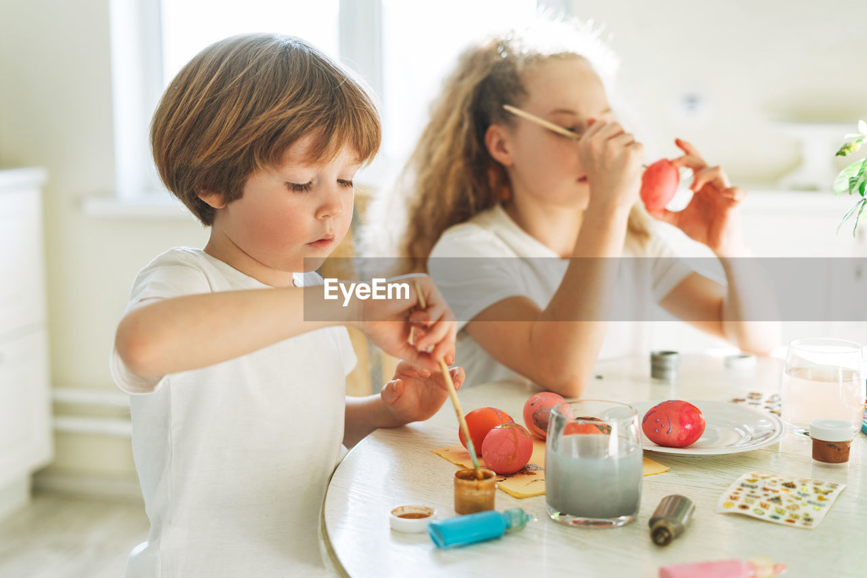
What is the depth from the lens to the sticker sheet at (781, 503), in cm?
74.0
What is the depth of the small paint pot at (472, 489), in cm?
69.7
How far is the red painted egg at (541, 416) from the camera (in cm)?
90.9
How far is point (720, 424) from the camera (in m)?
0.923
